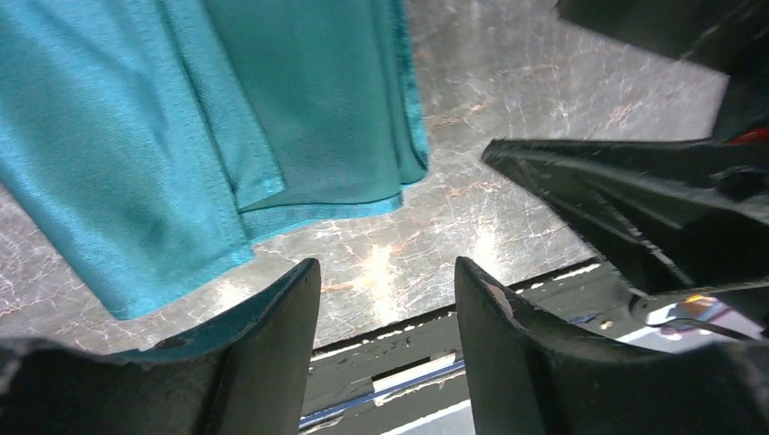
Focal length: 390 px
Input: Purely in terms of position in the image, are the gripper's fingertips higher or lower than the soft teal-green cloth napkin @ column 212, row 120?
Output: lower
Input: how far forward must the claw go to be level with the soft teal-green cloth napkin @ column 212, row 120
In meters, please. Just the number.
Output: 0.057
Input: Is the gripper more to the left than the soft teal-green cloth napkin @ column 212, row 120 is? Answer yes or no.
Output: no
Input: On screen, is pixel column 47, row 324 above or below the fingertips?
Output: below
